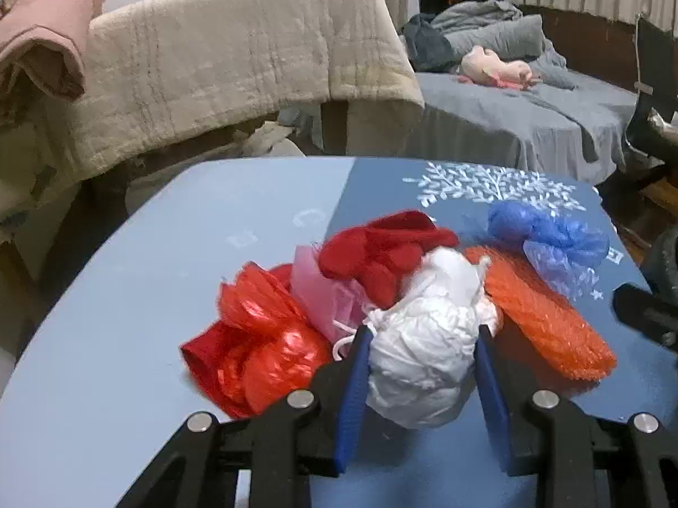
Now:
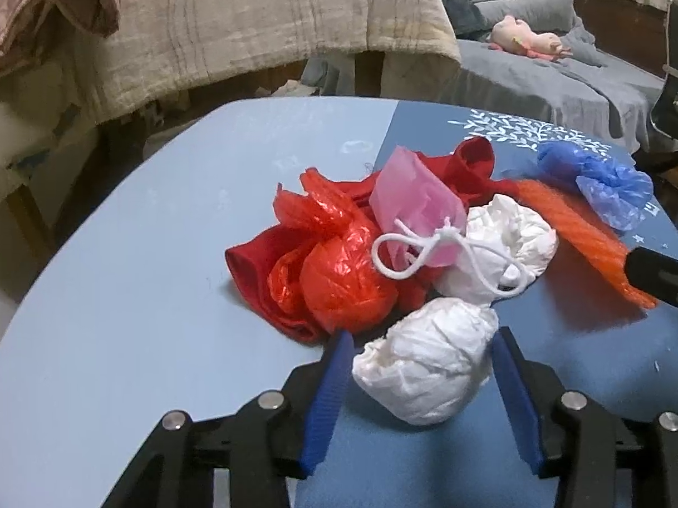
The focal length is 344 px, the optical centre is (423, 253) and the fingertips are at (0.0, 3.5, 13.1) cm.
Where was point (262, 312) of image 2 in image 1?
[216, 401]
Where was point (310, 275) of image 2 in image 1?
[248, 377]
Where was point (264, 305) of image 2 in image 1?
[217, 395]
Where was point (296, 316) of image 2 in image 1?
[244, 409]
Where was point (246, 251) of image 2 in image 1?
[198, 347]
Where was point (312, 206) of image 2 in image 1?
[244, 312]
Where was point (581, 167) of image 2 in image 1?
[530, 230]
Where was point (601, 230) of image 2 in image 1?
[549, 300]
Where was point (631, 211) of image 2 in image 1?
[582, 275]
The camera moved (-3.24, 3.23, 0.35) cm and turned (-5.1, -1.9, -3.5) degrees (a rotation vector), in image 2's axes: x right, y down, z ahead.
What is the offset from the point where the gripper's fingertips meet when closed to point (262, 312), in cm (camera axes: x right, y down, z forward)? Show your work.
In image 1: (216, 401)
Lens distortion: too large to triangulate
Estimated depth ≈ 16.3 cm
Right of the camera ≈ -8.4 cm
Down from the camera ≈ 3.1 cm
From the fingertips = (right, down, depth) − fingertips = (-8.4, 3.1, 16.3) − (0.0, 3.5, 13.1) = (-8.4, -0.4, 3.2) cm
Between the fingers? no
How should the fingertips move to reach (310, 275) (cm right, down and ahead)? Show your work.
In image 1: (248, 377)
Lens distortion: too large to triangulate
Estimated depth ≈ 14.7 cm
Right of the camera ≈ -5.0 cm
Down from the camera ≈ 1.0 cm
From the fingertips = (right, down, depth) − fingertips = (-5.0, 1.0, 14.7) − (0.0, 3.5, 13.1) = (-5.0, -2.5, 1.6) cm
Between the fingers? no
